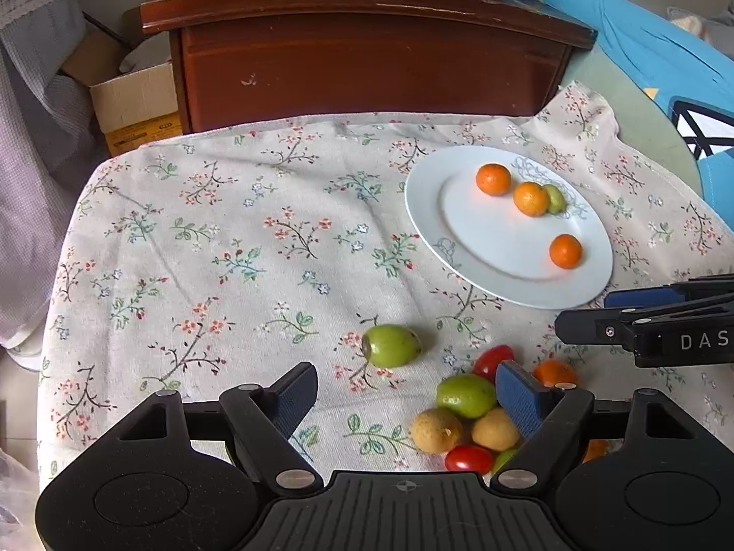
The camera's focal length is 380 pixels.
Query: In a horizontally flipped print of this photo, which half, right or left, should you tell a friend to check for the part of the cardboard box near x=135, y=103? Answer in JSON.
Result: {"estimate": "right"}
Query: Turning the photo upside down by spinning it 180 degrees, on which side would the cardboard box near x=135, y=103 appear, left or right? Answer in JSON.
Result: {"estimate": "right"}
